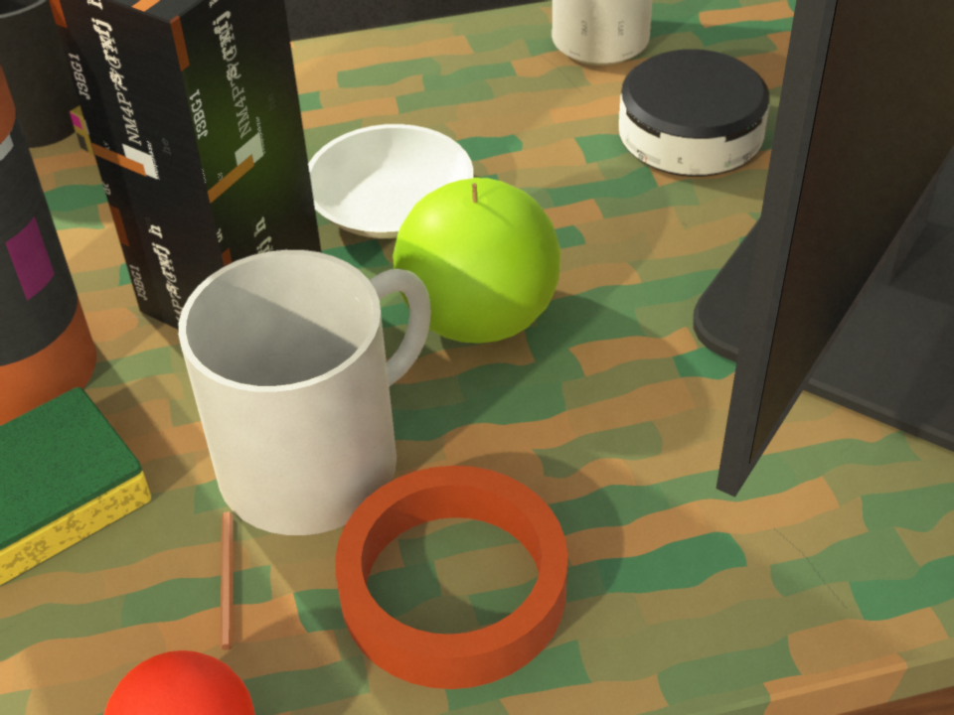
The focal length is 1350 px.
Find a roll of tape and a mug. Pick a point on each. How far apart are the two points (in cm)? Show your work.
Roll of tape: at (455, 650), depth ≈ 53.5 cm
Mug: at (313, 425), depth ≈ 55.4 cm
Offset across the image ≈ 10.6 cm
Depth offset = 55.4 - 53.5 = 1.9 cm
Total distance = √(offset across the image² + depth offset²) = √(10.6² + 1.9²) = 10.8 cm
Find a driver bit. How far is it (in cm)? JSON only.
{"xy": [227, 581], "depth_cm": 58.4}
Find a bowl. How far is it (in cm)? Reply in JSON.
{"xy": [383, 176], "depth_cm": 77.4}
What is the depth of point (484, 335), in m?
0.65
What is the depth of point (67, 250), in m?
0.74
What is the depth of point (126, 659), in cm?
56.3
